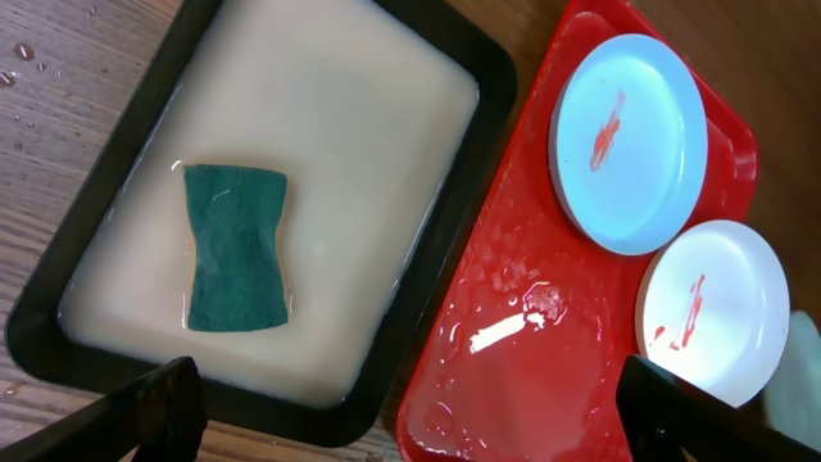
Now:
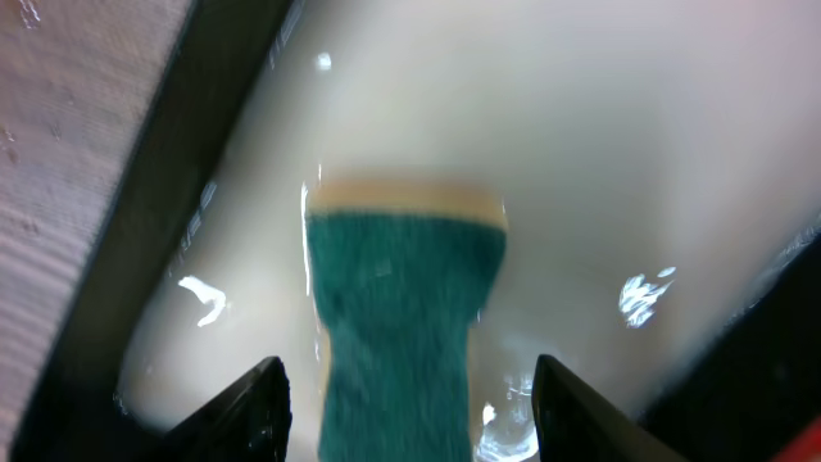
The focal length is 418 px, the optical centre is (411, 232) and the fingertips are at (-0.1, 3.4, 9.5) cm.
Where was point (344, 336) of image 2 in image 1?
[205, 238]
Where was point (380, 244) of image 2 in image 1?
[223, 178]
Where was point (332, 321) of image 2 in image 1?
[198, 230]
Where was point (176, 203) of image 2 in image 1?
[106, 191]
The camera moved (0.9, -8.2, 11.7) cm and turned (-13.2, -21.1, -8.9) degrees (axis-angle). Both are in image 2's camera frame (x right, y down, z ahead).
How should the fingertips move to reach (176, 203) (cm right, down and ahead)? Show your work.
Match in image 1: (106, 191)
Lens distortion: small
Without the rotation = (106, 191) rotated by (13.2, 21.1, 8.9) degrees = (304, 73)
Parallax in y = 73 - 203 = -130 px
Pixels from centre = 73 - 232 = -159 px
Depth = (focal length · move down - pixels from centre · move ahead) / parallax = (418 · (-8.2) - (-159) · 11.7) / (-130) = (-3427.6 - (-1860.3)) / (-130) = -1567.3 / (-130) = 12.1 cm
Right of the camera = (x - centre x) · depth / focal length = (176 - 411) · 12.1 / 418 = -6.8 cm
Down from the camera = (y - centre y) · depth / focal length = (203 - 232) · 12.1 / 418 = -0.8 cm
From the fingertips = (right, down, depth) - fingertips = (-6.8, -0.8, 12.1) - (-0.1, 3.4, 9.5) = (-6.7, -4.2, 2.6) cm
If I closed now, would that point be between the fingertips? no
